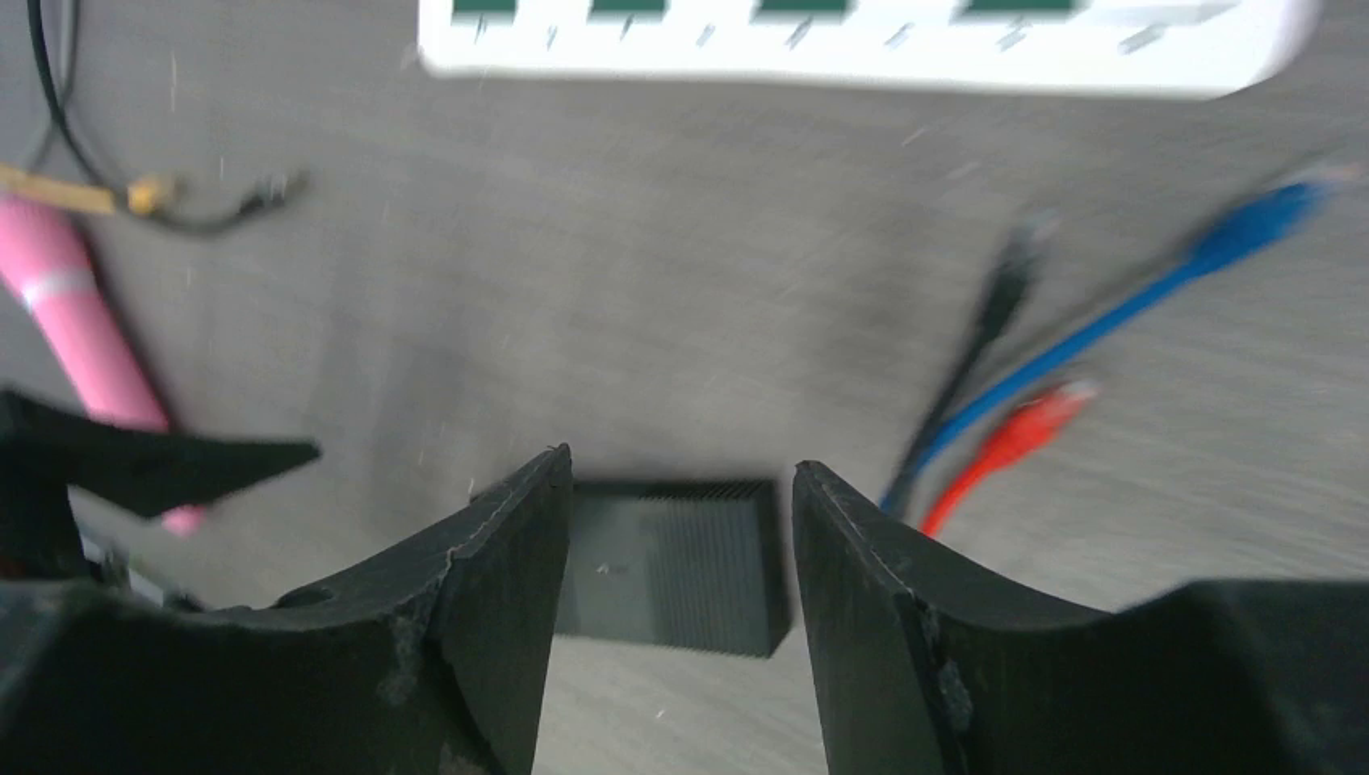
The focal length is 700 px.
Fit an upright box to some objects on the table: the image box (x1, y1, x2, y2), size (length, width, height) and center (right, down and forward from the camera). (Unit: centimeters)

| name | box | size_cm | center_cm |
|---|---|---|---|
| blue ethernet cable | [912, 165, 1356, 476] | [14.1, 1.4, 1.5] | [14.0, -2.4, 22.4] |

